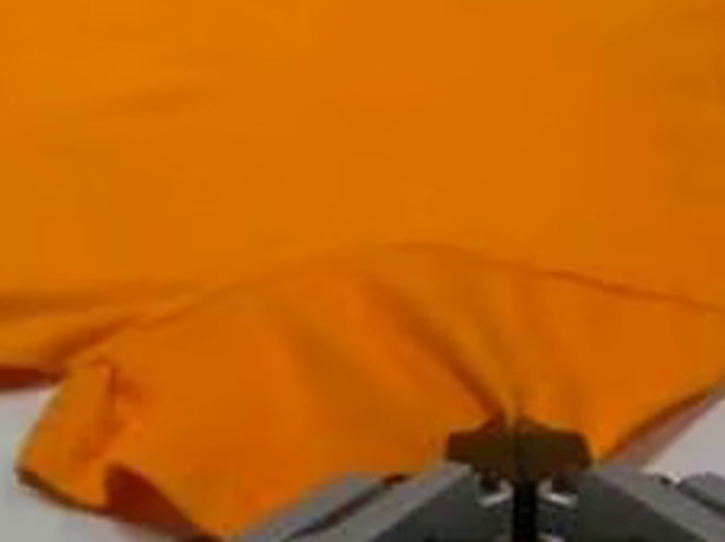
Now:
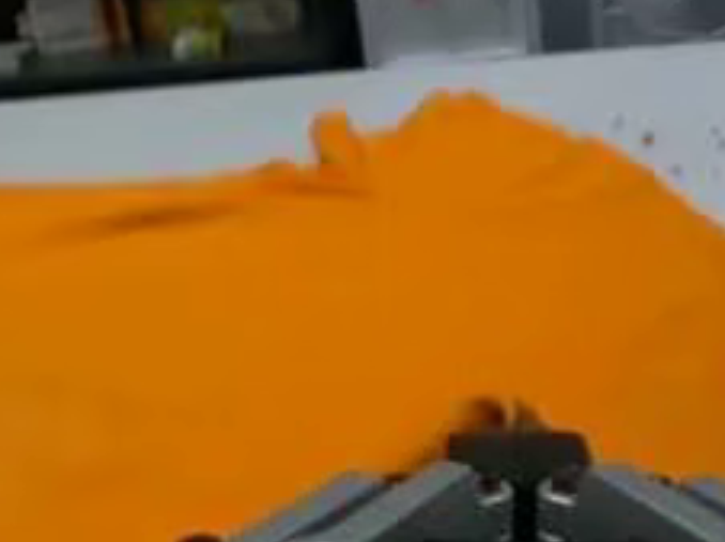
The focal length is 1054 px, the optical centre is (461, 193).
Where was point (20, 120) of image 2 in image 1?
out of view
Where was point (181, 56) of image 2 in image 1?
out of view
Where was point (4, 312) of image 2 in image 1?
[66, 58]
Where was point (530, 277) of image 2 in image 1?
[605, 61]
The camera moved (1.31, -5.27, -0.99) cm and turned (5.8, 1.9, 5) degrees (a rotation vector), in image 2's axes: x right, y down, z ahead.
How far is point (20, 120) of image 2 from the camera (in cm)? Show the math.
In image 1: out of view, so can't triangulate
Depth by eye ≈ 72.5 cm
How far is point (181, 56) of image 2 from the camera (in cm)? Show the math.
In image 1: out of view, so can't triangulate
Depth by eye ≈ 188.1 cm
